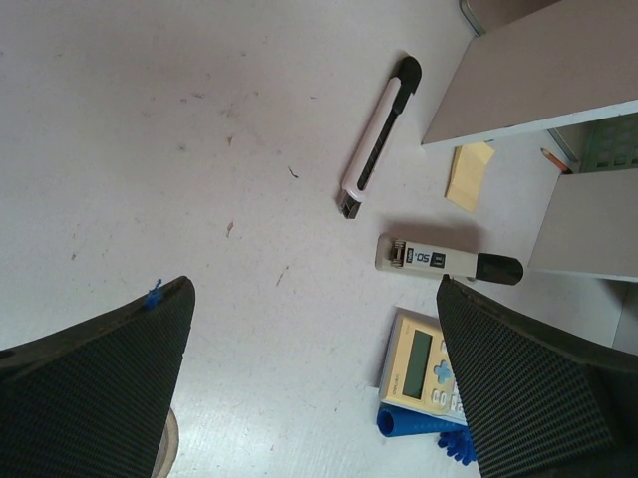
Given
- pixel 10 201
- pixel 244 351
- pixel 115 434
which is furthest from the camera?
pixel 244 351

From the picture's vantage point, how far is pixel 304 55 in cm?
30.9

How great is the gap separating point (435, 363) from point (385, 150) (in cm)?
20.4

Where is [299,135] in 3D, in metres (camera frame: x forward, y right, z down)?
(0.309, -0.016, -0.081)

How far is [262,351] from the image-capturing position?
29.7cm

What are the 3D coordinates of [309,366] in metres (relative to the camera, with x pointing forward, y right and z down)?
(0.322, -0.008, 0.106)

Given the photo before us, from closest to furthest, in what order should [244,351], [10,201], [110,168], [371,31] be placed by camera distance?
1. [10,201]
2. [110,168]
3. [244,351]
4. [371,31]

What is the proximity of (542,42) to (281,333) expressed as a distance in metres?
0.330

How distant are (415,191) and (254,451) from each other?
26.8cm

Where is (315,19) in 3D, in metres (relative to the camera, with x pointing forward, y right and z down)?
(0.313, -0.003, -0.177)

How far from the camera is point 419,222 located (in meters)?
0.388

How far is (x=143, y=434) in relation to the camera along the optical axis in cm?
10.6

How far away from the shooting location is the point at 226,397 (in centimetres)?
28.3

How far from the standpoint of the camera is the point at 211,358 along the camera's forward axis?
27.6cm

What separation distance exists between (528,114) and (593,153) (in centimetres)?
35.1

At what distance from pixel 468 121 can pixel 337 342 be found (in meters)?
0.228

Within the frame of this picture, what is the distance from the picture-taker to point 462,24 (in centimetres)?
41.5

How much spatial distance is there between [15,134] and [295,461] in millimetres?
299

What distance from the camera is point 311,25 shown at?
31.2cm

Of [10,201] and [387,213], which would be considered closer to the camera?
[10,201]

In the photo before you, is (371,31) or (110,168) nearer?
(110,168)

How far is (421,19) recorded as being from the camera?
38.0cm
